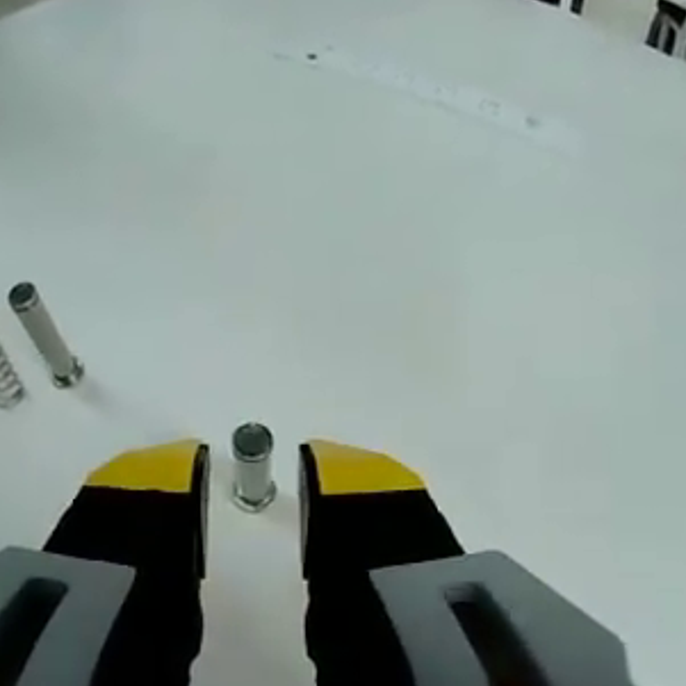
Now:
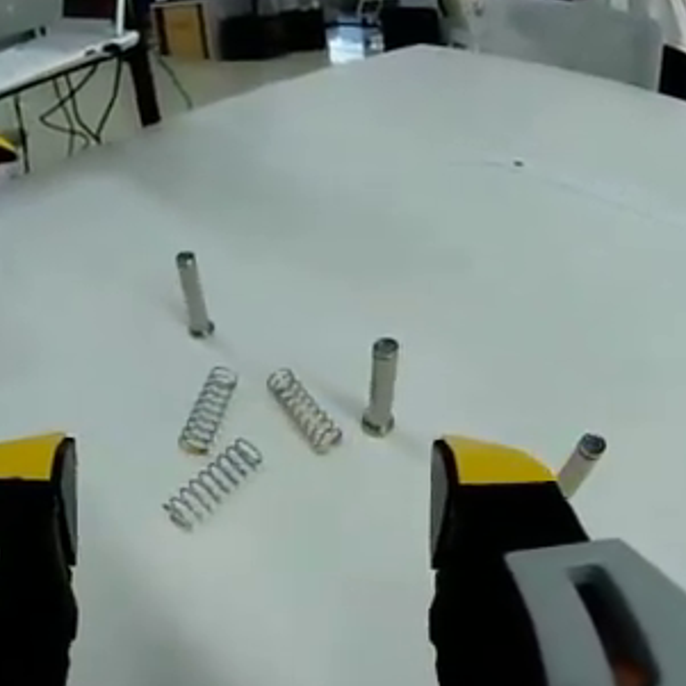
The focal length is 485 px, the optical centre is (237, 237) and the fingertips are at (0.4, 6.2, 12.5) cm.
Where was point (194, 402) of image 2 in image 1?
out of view
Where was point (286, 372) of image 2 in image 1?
out of view
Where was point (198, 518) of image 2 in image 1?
out of view
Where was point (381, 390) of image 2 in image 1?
[44, 341]
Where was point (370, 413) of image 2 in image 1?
[50, 364]
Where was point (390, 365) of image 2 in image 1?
[37, 314]
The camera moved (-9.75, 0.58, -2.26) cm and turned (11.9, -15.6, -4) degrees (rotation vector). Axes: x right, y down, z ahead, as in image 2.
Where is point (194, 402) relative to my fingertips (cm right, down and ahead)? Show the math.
Same point in image 1: out of view, so can't triangulate
Depth: about 25.5 cm
Right of the camera: about -2.3 cm
Down from the camera: about 9.1 cm
From the fingertips = (right, down, depth) - fingertips = (-2.3, 9.1, 25.5) - (0.4, 6.2, 12.5) = (-2.7, 2.9, 13.0) cm
If I closed now, would that point be between the fingertips? no
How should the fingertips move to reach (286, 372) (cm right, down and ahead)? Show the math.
Same point in image 1: out of view, so can't triangulate
Depth: about 26.0 cm
Right of the camera: about 2.7 cm
Down from the camera: about 7.5 cm
From the fingertips = (right, down, depth) - fingertips = (2.7, 7.5, 26.0) - (0.4, 6.2, 12.5) = (2.3, 1.3, 13.5) cm
If I closed now, would that point be between the fingertips? no
